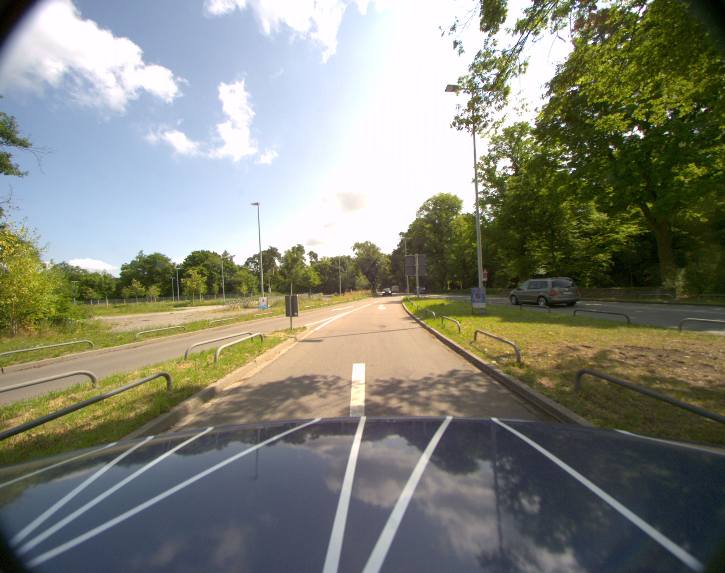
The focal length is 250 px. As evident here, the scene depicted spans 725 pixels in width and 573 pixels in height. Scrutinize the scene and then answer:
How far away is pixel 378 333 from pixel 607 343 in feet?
20.1

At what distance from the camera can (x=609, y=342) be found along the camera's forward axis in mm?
5795

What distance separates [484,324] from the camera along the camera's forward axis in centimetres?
905

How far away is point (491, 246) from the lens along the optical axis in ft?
113

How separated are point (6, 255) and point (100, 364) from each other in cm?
1176

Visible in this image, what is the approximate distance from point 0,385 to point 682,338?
15.5 meters

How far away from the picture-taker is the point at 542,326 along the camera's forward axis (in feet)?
27.0

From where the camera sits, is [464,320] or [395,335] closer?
[395,335]

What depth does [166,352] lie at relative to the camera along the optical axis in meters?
7.88

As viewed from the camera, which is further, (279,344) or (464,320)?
(464,320)

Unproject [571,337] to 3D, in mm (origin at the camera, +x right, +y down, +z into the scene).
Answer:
(5369, 1230, 6582)

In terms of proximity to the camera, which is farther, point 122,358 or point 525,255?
point 525,255

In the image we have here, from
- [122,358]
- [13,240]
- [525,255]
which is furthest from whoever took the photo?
[525,255]

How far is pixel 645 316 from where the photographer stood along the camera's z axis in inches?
403

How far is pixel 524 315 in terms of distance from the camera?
10987mm

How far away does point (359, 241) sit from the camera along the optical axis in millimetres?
78731

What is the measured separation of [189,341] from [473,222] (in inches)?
1246

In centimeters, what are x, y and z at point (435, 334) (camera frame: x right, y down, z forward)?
(235, 147, 834)

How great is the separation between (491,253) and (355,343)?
35.9m

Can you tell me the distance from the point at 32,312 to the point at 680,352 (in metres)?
22.2

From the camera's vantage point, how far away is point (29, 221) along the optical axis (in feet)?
34.3

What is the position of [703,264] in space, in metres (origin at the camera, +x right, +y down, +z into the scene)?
(20.17, -1.47, 15.15)

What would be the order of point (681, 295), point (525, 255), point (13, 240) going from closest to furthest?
point (13, 240) → point (681, 295) → point (525, 255)
